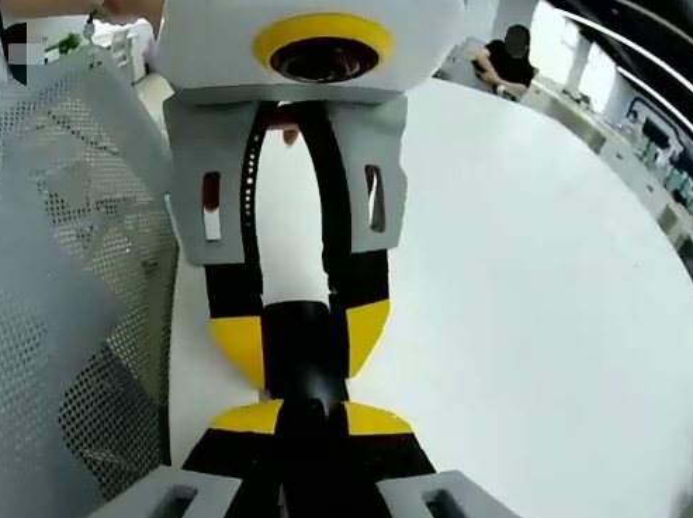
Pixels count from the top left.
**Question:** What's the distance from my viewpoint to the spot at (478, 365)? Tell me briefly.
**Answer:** Depth: 16.9 cm.

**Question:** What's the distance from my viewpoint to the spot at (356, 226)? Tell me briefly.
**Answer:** Depth: 11.5 cm.

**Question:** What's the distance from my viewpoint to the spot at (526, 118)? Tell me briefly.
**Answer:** Depth: 65.2 cm.

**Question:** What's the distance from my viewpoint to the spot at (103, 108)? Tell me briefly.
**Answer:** Depth: 14.1 cm.

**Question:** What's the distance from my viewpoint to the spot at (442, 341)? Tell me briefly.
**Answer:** Depth: 17.7 cm.

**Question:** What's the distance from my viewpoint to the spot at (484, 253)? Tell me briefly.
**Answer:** Depth: 23.8 cm.

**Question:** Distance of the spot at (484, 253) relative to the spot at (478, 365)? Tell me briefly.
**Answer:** They're about 10.6 cm apart.

